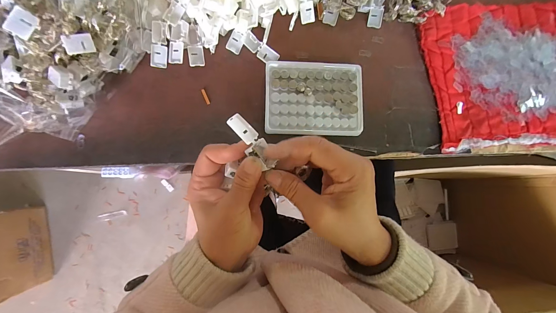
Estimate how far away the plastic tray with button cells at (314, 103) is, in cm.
35.2
